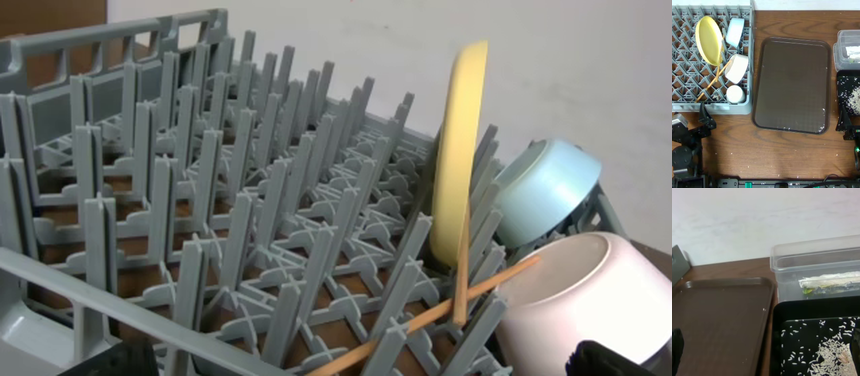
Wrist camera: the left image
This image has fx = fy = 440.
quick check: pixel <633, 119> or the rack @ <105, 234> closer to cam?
The rack @ <105, 234> is closer to the camera.
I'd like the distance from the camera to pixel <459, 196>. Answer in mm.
The camera is 283 mm from pixel <459, 196>.
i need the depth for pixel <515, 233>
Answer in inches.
Roughly 15.3 in from the viewpoint.
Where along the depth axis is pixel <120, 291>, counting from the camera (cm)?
Pixel <120, 291> sits about 29.5 cm away.
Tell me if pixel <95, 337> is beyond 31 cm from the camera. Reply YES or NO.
NO
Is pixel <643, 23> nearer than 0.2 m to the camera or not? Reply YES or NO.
NO
